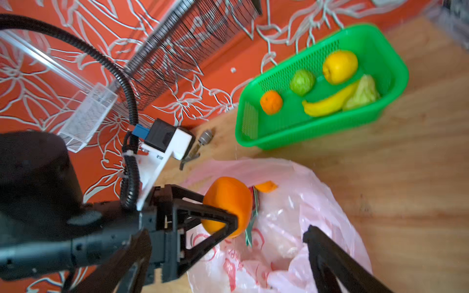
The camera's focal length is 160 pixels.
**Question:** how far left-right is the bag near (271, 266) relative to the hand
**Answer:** Approximately 92 mm to the right.

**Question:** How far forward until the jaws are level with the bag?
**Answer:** Around 136 mm forward.

